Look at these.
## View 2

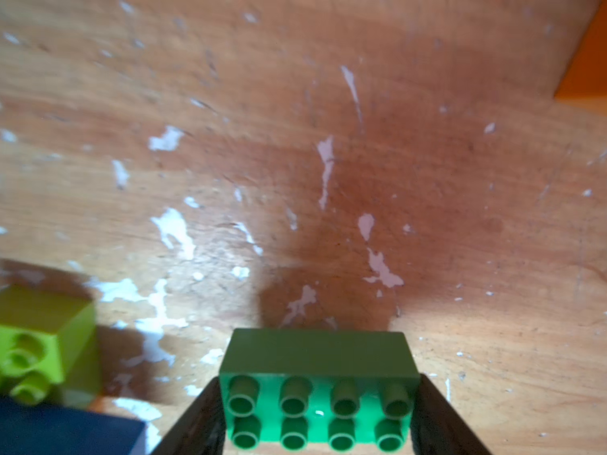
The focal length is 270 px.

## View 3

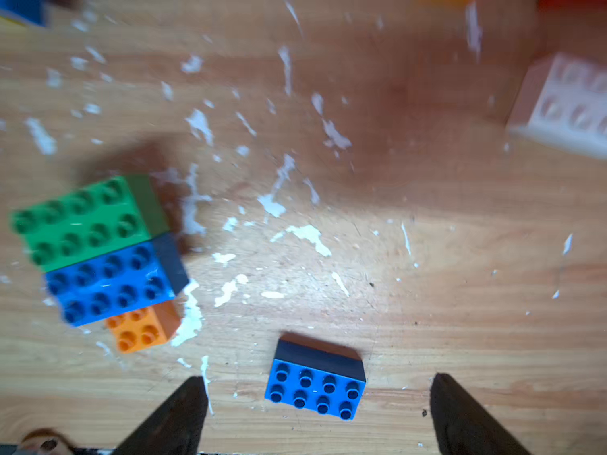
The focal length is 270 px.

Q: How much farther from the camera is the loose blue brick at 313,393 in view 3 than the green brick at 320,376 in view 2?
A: 10.4 cm
